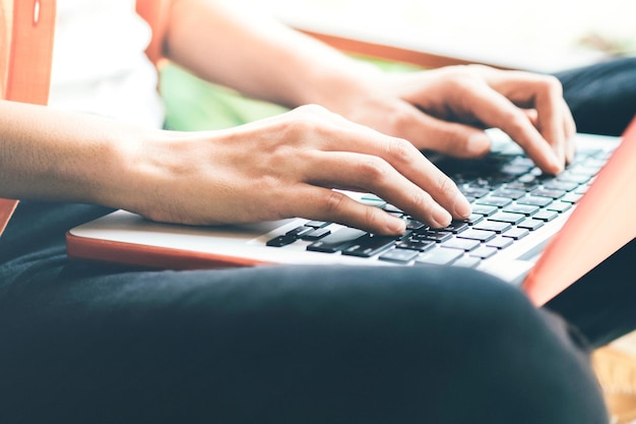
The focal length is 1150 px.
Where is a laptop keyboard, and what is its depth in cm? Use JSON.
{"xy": [489, 224], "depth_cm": 66.9}
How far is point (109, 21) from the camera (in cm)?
84.0
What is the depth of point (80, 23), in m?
0.814
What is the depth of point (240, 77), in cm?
96.7
